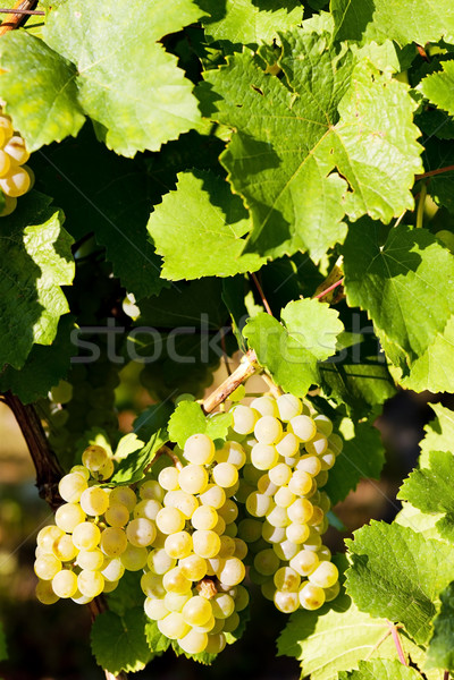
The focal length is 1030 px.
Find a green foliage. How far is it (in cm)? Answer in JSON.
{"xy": [294, 342], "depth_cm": 53.7}
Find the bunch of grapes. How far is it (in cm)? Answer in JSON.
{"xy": [203, 526], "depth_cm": 52.7}
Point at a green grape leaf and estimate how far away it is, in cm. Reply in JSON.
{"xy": [312, 144], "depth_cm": 51.4}
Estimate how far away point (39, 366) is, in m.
0.605
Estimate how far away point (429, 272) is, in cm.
53.1
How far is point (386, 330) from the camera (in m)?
0.516
